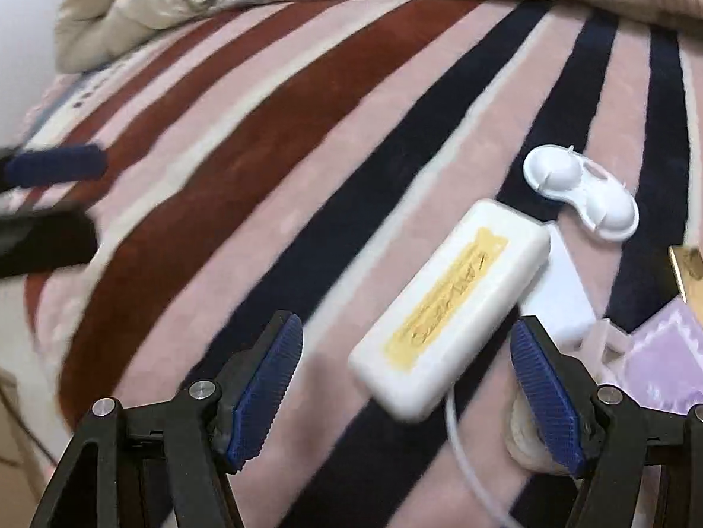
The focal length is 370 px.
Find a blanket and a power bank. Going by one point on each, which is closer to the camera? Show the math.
Blanket: pixel (283, 189), depth: about 18.8 cm
Power bank: pixel (451, 306), depth: about 12.0 cm
Comparison: 12.0 < 18.8
Closer to the camera: power bank
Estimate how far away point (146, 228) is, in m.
0.186
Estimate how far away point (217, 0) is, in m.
0.404
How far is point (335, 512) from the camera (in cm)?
9.8
